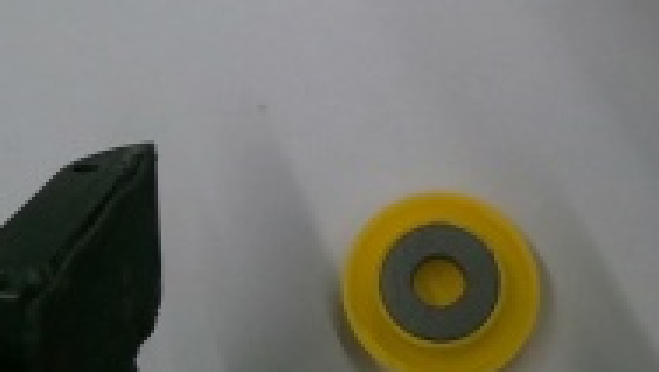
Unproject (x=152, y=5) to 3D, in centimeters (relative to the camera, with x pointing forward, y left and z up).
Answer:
(14.7, 3.4, 3.5)

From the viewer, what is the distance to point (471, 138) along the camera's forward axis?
130 millimetres

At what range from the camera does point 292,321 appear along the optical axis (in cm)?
12.2

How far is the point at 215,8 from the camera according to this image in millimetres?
145

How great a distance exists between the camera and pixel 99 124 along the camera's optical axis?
0.138 m

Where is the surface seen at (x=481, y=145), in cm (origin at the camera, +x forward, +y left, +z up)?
(12.9, -2.6, 0.7)

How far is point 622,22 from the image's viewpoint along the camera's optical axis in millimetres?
135

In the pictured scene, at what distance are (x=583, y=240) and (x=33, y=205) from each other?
0.273 feet

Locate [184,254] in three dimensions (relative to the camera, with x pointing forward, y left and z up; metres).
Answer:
(0.128, 0.024, -0.011)

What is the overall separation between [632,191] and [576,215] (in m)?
0.010

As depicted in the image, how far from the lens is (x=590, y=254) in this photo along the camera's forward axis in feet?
0.397

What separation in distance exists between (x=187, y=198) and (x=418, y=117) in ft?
0.139

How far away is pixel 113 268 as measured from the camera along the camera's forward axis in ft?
0.263

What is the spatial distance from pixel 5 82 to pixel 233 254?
0.057 metres

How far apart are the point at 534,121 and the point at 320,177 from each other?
3.8 cm

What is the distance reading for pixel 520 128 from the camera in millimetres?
130

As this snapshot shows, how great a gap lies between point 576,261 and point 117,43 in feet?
0.301

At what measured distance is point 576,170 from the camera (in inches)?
4.97
